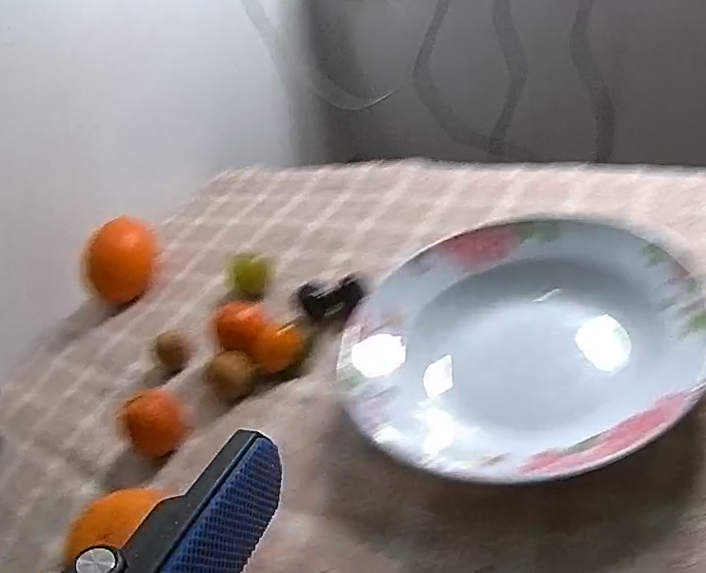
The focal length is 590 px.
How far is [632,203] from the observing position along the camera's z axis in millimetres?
356

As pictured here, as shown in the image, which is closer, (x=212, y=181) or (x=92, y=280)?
(x=92, y=280)

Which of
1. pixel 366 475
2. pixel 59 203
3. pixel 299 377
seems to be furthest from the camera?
pixel 59 203

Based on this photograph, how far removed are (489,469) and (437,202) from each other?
0.834 feet

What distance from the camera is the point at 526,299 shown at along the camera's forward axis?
30.1 cm

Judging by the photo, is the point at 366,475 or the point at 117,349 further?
the point at 117,349

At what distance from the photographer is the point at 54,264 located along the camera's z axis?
513 mm

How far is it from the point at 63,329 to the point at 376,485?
362 millimetres

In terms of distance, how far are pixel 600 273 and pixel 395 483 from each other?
5.80 inches

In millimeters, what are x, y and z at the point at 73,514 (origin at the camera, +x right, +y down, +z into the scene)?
(-174, 130, 301)

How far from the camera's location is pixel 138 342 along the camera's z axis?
16.55 inches

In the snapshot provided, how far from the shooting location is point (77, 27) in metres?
0.49

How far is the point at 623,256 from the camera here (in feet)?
0.90

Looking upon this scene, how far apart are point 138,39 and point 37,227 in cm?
21.5

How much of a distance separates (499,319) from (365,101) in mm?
573

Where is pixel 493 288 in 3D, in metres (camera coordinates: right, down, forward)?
(0.075, 0.001, 0.310)

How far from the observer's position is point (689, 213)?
1.075 ft

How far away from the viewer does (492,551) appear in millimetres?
207

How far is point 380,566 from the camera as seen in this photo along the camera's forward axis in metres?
0.22

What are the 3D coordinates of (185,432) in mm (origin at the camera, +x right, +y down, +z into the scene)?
(-101, 83, 326)

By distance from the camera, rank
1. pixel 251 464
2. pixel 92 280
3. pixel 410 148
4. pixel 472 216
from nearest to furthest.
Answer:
1. pixel 251 464
2. pixel 472 216
3. pixel 92 280
4. pixel 410 148

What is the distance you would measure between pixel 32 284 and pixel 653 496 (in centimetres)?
52.2

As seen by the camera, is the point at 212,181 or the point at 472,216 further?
the point at 212,181
